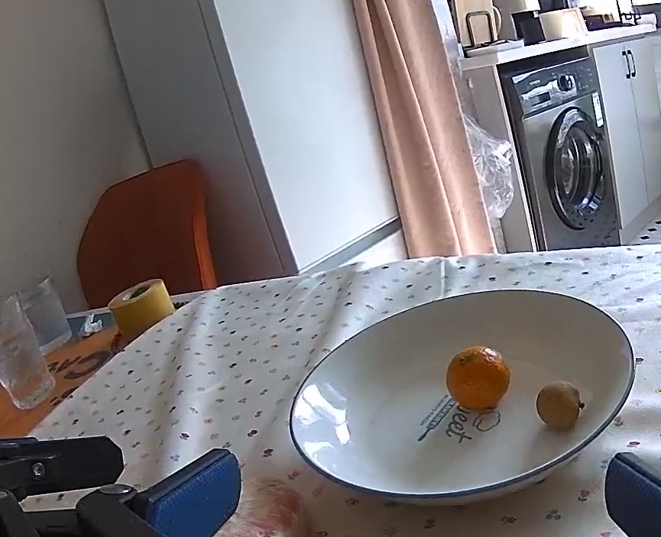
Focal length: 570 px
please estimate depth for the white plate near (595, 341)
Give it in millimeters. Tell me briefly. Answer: The range from the camera to the white plate near (595, 341) is 323 mm.
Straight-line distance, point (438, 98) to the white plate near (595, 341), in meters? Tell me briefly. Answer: The 3D distance between point (438, 98) and the white plate near (595, 341) comes to 1.137 m.
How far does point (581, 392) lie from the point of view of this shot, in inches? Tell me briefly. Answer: The estimated depth of point (581, 392) from the camera is 12.0 in.
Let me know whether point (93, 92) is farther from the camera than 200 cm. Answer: No
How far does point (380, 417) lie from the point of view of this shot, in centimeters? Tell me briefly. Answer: Point (380, 417) sits 36.4 cm from the camera.
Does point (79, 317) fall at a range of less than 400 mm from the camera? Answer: No
